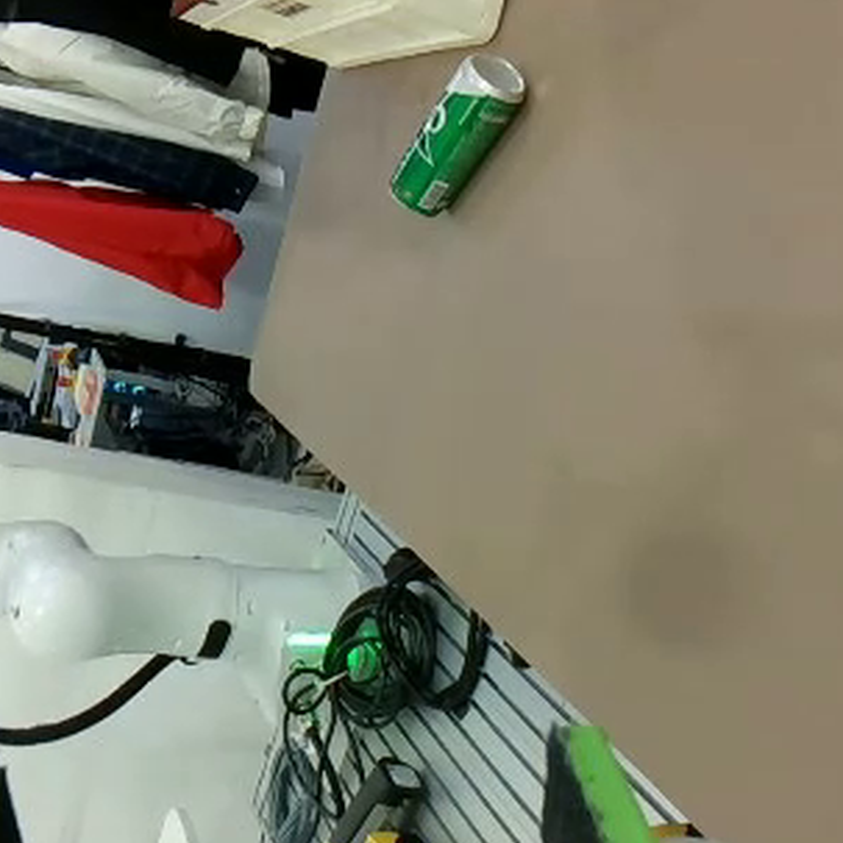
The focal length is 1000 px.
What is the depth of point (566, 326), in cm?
61.5
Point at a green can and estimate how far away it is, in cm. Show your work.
Pixel: (479, 104)
Endpoints: (428, 116), (488, 152)
Size in pixels = √((488 - 428)² + (152 - 116)²) = 70 px
Real size ≈ 5.2 cm
Depth = focal length × real size / size in pixels = 1000 × 5.2 / 70 = 74.3 cm
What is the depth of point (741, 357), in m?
0.466
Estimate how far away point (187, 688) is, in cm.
233.5
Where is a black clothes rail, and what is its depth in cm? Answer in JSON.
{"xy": [126, 351], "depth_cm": 314.2}
